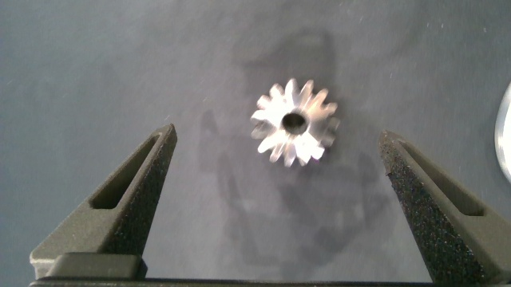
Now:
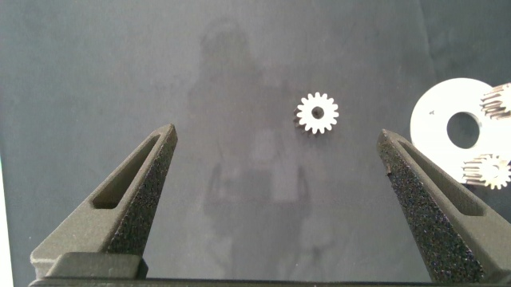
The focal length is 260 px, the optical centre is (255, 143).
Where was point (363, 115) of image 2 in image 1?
[397, 101]
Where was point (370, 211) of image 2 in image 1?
[398, 256]
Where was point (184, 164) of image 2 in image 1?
hidden
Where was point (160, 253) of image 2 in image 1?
out of view
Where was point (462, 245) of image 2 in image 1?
on the gripper
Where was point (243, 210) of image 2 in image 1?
[200, 258]
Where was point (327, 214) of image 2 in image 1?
[326, 262]
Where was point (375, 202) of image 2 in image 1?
[407, 243]
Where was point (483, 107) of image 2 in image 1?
out of view
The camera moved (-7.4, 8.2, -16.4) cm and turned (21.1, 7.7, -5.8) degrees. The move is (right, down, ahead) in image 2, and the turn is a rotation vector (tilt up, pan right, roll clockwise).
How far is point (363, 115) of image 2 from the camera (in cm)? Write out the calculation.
Same point in image 1: (397, 101)
Lens distortion: small
With the camera's turn undone = (397, 101) rotated by (-21.1, -7.7, 5.8) degrees = (355, 210)
Shift in y = 210 − 115 = 95 px
Pixels from centre = 210 − 143 = 67 px
Depth = (focal length × move down − pixels from centre × move ahead) / shift = (260 × 8.2 − 67 × (-16.4)) / 95 = (2132 − (-1098.8)) / 95 = 3230.8 / 95 = 34.0 cm
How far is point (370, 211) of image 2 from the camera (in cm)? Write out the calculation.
Same point in image 1: (398, 256)
Lens distortion: small
With the camera's turn undone = (398, 256) rotated by (-21.1, -7.7, 5.8) degrees = (368, 401)
Shift in y = 401 − 211 = 190 px
Pixels from centre = 401 − 143 = 258 px
Depth = (focal length × move down − pixels from centre × move ahead) / shift = (260 × 8.2 − 258 × (-16.4)) / 190 = (2132 − (-4231.2)) / 190 = 6363.2 / 190 = 33.5 cm
